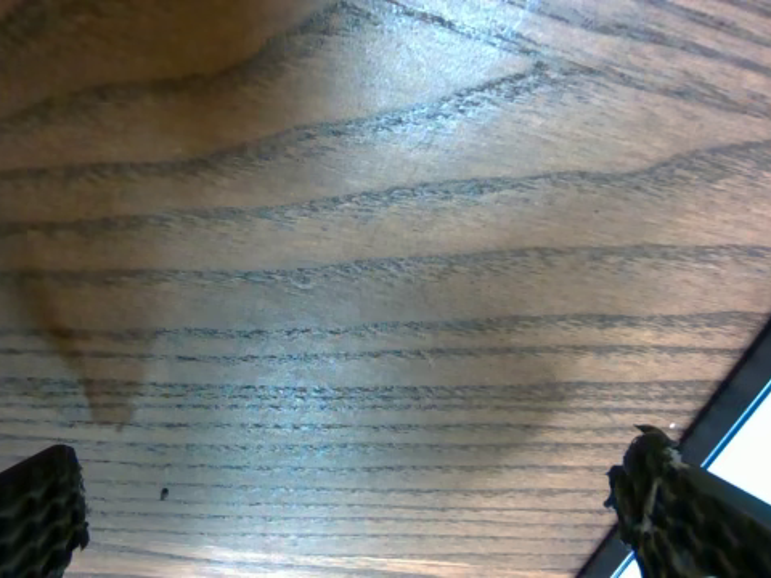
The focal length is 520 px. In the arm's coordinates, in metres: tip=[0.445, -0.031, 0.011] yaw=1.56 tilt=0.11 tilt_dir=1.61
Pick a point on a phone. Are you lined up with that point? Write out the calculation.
Phone: at (765, 439)
Going straight down, the gripper lands at: (323, 411)
Error right in the picture ≈ 0.107 m
Error up in the picture ≈ -0.014 m
Picture right, in the arm's axes = (cos(yaw), sin(yaw)) = (cos(1.56), sin(1.56)) = (0.011, 1.000)
Picture up, in the arm's axes = (-sin(yaw), cos(yaw)) = (-1.000, 0.011)
Move = error right * picture right + error up * picture up = 0.107 * (0.011, 1.000) + (-0.014) * (-1.000, 0.011) = (0.015, 0.107) m
Goal = tip + move = (0.445, -0.031) + (0.015, 0.107) = (0.460, 0.076) m
Length of the move = sqrt(0.015^2 + 0.107^2) = 0.108 m
Lined up (within 0.02 m)? 0.108 >= 0.02, so no
